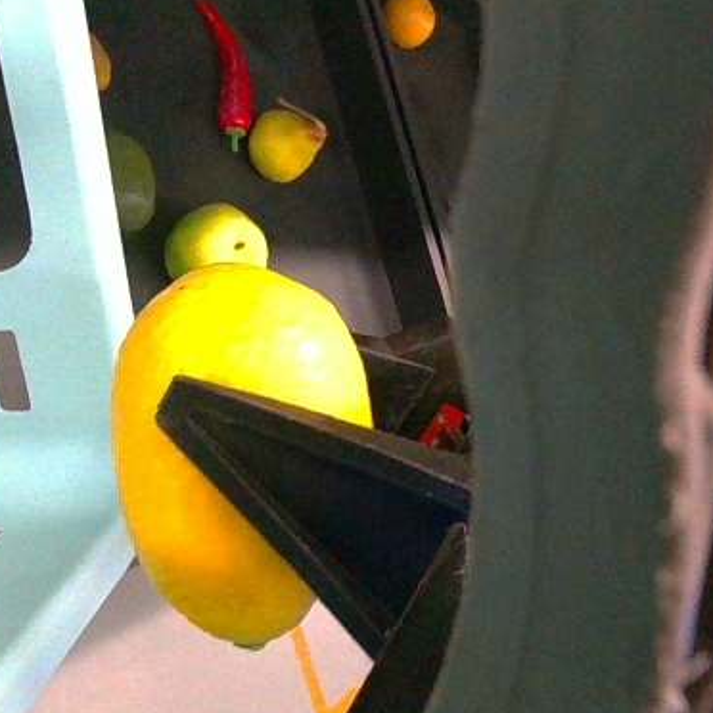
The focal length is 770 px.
Please compare the green fruit near (213, 238) and the red chilli near (227, 66) and say which is nearer to the camera.
Answer: the green fruit
0.04 meters wide hole, the pear near (284, 140) pass or not
Answer: no
Guess how far the pear near (284, 140) is from the lens. In m, please.
Answer: 0.758 meters
